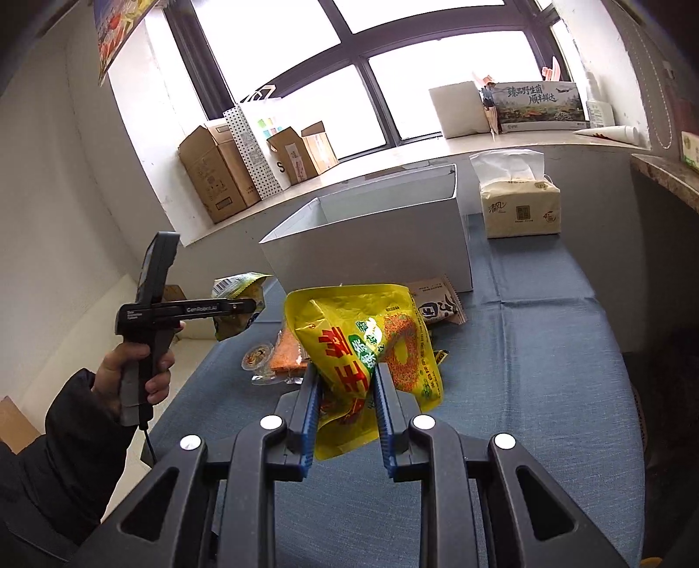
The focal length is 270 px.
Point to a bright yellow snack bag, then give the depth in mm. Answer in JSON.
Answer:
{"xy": [367, 349], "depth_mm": 111}

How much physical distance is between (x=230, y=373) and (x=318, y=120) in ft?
3.595

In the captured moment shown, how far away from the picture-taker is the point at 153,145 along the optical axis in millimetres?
731

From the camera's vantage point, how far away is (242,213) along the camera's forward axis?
33.67 inches

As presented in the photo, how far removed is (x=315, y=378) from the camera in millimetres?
98

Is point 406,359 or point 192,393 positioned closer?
point 406,359

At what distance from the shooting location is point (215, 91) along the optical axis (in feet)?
3.075

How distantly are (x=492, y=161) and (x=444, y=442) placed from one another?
0.445 metres

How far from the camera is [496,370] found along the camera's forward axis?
0.208m

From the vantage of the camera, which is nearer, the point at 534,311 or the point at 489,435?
the point at 489,435

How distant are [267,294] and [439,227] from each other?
0.365 metres

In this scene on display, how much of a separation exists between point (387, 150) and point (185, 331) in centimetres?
121.3

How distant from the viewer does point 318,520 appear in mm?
158

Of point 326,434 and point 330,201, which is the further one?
point 330,201

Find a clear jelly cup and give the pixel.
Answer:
[258, 356]

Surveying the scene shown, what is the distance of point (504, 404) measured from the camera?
0.590 ft

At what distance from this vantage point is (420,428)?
0.069 m

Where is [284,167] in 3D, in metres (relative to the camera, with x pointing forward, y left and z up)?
(0.909, 0.229, 0.510)

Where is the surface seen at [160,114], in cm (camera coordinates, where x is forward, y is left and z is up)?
(72.0, 78.2, 79.8)

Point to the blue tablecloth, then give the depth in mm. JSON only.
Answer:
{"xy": [524, 349], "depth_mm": 210}
